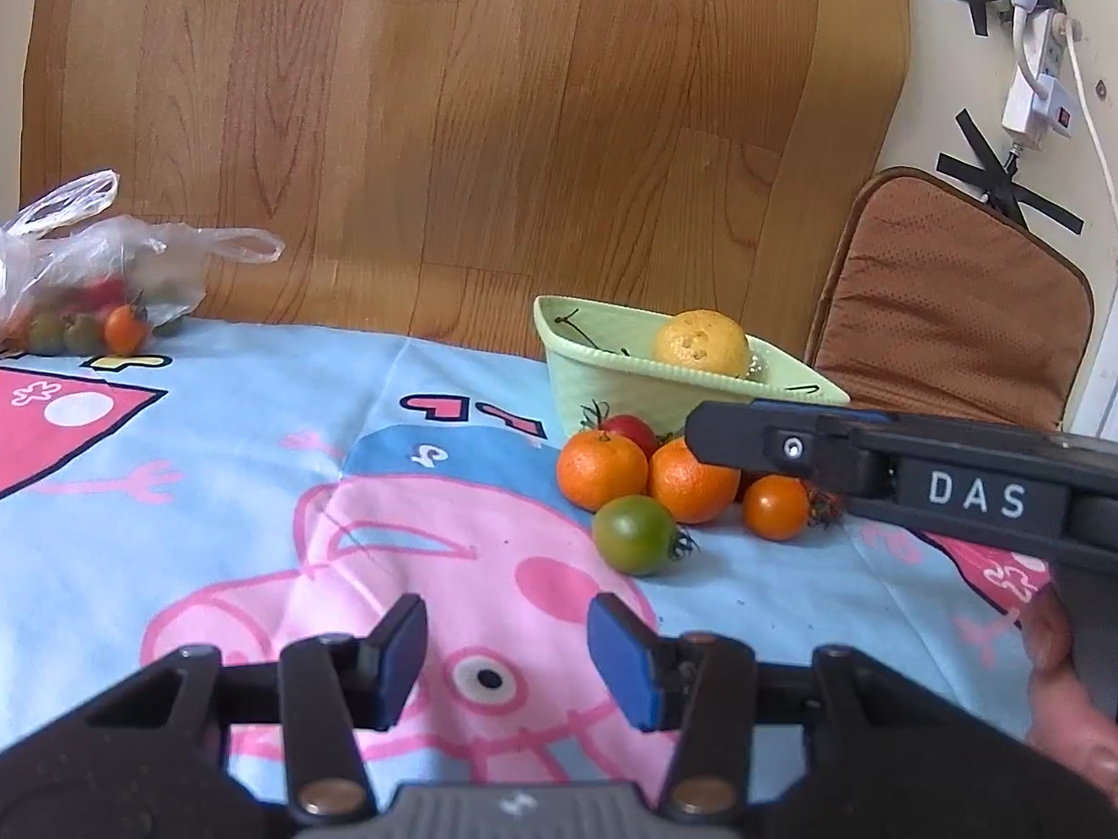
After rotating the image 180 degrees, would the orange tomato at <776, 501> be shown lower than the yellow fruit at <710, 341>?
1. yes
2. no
2
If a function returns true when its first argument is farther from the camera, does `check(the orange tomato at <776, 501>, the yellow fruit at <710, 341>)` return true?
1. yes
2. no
2
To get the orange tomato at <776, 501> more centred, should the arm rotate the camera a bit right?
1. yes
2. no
1
